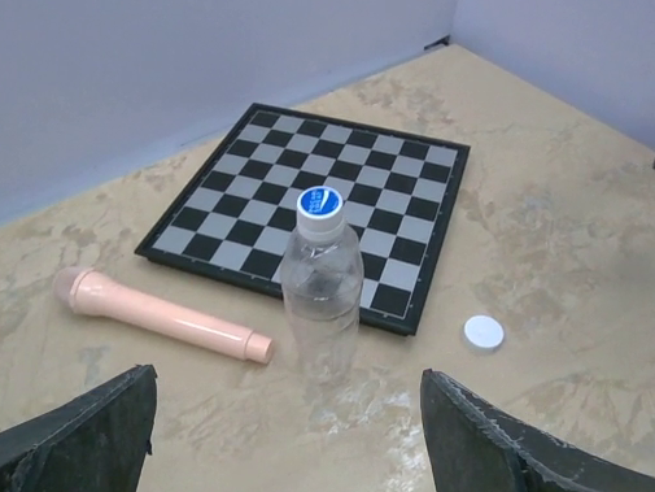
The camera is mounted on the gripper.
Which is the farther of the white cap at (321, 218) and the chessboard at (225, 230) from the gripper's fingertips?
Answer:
chessboard
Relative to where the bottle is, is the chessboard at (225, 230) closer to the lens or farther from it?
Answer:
farther
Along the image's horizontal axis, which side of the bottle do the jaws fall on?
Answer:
left
